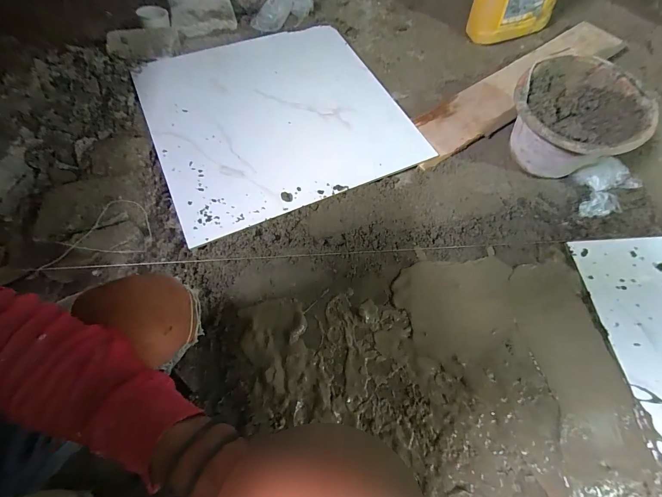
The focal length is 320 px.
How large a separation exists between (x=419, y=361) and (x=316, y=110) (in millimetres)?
634

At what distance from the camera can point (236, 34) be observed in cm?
98.1

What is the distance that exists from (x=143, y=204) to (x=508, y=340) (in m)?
0.80

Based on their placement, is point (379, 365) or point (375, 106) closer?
point (379, 365)

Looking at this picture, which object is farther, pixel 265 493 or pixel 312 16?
pixel 312 16

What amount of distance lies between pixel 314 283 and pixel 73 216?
0.54 metres

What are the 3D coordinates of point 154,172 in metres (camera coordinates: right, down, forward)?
(-0.414, -0.179, 0.744)

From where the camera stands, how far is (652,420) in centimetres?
50.3

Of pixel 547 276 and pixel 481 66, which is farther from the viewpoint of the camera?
pixel 481 66

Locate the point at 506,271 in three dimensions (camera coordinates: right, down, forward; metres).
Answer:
(0.342, 0.044, 0.616)

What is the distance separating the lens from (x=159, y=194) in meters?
0.74

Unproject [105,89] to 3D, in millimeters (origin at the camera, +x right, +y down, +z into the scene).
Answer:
(-606, -427, 852)

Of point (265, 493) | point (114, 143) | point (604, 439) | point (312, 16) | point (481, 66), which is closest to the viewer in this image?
point (265, 493)

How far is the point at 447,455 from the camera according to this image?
475 millimetres

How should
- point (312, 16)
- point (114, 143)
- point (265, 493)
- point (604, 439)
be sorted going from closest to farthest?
point (265, 493) < point (604, 439) < point (114, 143) < point (312, 16)

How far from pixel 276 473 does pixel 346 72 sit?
94.0 centimetres

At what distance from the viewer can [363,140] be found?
768 millimetres

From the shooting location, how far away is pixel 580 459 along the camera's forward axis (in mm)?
483

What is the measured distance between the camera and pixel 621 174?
2.373 ft

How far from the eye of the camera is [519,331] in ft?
1.83

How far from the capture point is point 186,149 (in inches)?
28.78

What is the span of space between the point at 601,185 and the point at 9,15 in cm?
177.6

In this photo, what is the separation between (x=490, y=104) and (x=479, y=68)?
145 mm
